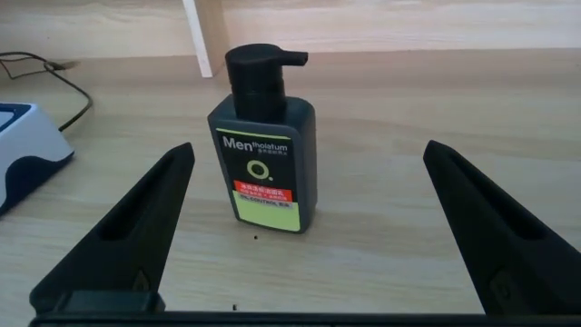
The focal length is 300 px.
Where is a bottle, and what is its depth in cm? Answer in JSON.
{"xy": [260, 122], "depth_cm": 17.8}
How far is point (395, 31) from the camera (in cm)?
49.1
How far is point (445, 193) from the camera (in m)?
0.104
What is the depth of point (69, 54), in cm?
64.2
